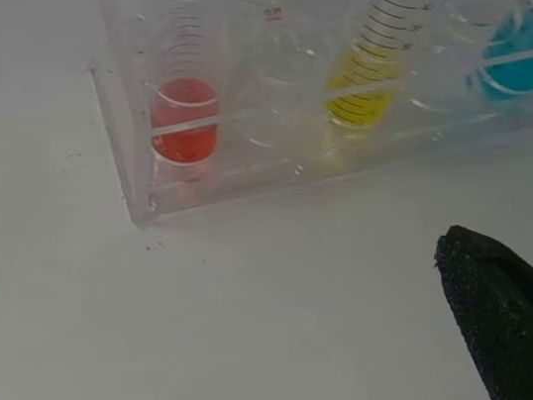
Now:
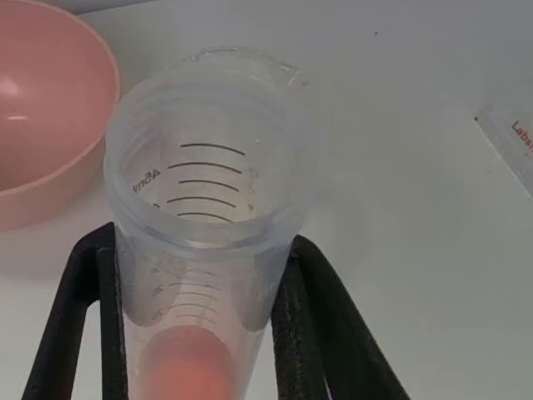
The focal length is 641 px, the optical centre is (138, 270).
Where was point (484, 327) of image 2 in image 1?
out of view
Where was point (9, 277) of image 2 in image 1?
out of view
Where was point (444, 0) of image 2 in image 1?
out of view
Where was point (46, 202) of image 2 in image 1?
out of view
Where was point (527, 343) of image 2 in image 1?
out of view
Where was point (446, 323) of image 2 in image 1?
out of view
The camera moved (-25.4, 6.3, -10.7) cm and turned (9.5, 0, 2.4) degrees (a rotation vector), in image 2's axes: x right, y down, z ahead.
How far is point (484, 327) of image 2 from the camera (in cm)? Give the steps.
In image 1: out of view, so can't triangulate
Depth by eye ≈ 35.5 cm
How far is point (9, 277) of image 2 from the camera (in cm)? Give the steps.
In image 1: out of view, so can't triangulate
Depth by eye ≈ 37.1 cm
